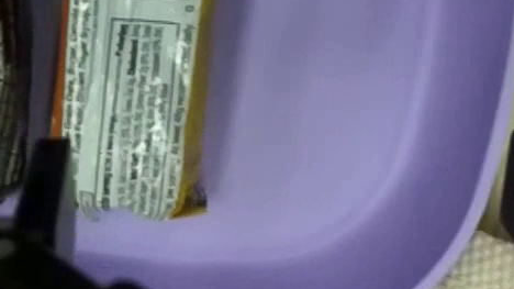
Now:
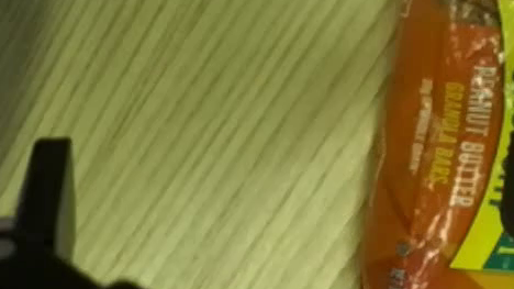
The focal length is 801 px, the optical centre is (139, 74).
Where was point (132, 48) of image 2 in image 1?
out of view
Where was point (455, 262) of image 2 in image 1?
out of view
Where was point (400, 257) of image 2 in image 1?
out of view
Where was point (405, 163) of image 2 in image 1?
out of view
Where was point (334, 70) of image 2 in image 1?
out of view
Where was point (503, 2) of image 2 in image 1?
out of view
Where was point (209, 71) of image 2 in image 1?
out of view
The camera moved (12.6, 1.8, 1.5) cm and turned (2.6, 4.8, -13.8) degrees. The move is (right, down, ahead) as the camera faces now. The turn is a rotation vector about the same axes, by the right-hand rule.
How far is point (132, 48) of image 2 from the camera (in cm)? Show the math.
Match in image 1: out of view, so can't triangulate
Estimated depth: about 21.9 cm
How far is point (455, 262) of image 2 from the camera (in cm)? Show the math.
Match in image 1: out of view, so can't triangulate
Estimated depth: about 19.5 cm
